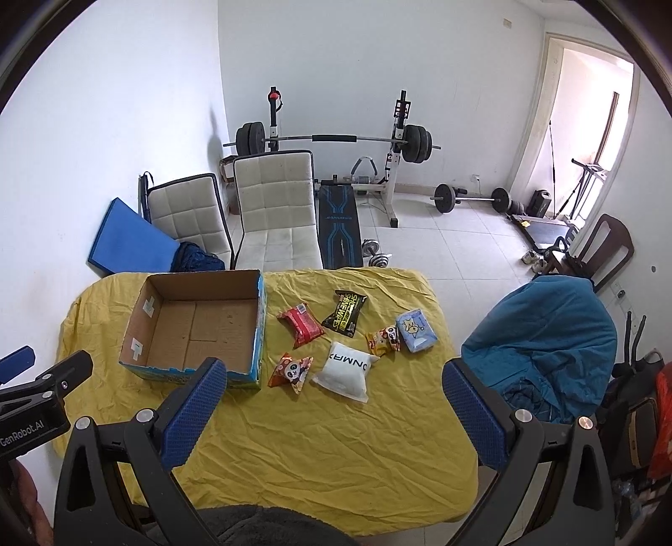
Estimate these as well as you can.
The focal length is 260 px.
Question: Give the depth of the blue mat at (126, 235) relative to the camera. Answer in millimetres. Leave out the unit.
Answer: 794

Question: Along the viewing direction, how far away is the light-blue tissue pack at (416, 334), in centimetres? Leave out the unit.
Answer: 57.4

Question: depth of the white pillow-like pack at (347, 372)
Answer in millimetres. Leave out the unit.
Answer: 501

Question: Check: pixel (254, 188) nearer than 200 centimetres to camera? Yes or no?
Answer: Yes.

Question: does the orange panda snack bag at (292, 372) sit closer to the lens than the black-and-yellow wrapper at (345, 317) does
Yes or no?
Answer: Yes.

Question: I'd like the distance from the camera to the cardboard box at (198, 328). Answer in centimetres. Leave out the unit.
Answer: 59.7

